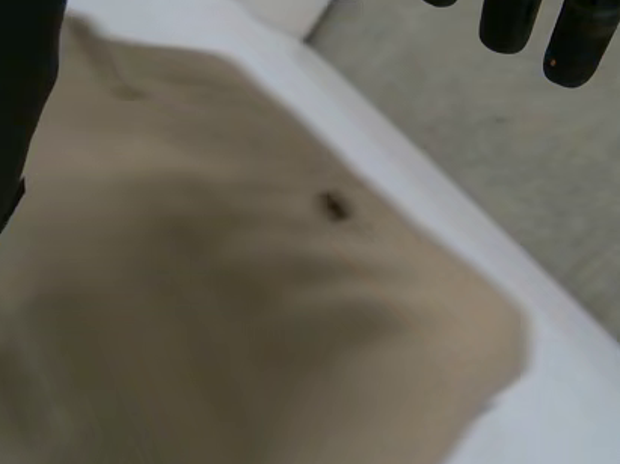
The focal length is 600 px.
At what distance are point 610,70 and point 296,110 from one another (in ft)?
1.265

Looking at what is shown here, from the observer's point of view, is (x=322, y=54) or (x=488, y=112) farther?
(x=322, y=54)

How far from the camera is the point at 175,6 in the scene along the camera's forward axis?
2.082 feet

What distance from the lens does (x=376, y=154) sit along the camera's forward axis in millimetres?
635

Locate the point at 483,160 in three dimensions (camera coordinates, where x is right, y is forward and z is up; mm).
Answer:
(226, 769, 94)

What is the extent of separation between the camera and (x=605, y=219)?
26.38 inches

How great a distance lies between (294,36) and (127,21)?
46.4cm

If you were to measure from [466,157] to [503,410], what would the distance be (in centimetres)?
50.6

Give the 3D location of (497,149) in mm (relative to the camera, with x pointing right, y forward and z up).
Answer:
(241, 758, 106)

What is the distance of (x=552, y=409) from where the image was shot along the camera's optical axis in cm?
37.4

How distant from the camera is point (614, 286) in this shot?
2.160 feet

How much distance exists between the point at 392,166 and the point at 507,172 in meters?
0.191

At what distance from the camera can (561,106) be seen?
710 millimetres

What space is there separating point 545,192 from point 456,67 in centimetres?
21.6

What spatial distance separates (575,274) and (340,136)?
32.8cm

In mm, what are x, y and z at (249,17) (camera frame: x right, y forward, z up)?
(-85, 836, 305)

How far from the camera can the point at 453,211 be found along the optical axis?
2.131 ft

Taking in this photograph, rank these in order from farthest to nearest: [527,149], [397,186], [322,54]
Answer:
[322,54] > [527,149] > [397,186]

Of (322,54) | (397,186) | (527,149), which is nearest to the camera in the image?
(397,186)

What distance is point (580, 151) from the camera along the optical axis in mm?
692

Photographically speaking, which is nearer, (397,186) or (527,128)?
(397,186)

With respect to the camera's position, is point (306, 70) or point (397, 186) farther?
point (306, 70)

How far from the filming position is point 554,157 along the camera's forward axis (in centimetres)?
71.1
